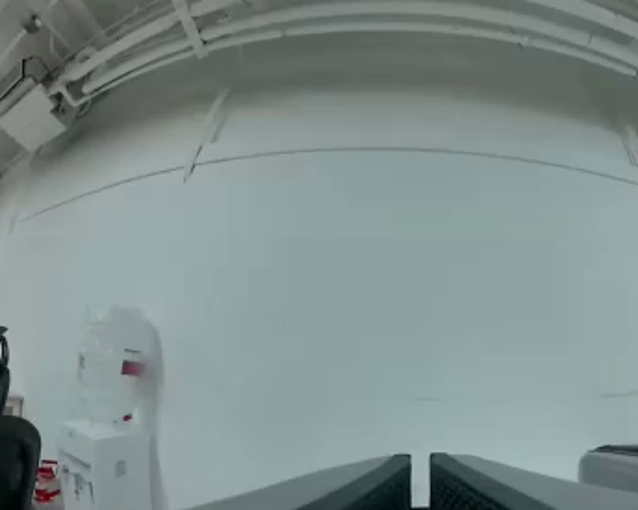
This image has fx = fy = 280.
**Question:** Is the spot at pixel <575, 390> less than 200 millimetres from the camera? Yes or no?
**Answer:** no

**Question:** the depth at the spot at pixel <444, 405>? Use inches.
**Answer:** 29.4

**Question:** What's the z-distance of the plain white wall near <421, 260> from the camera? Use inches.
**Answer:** 39.3

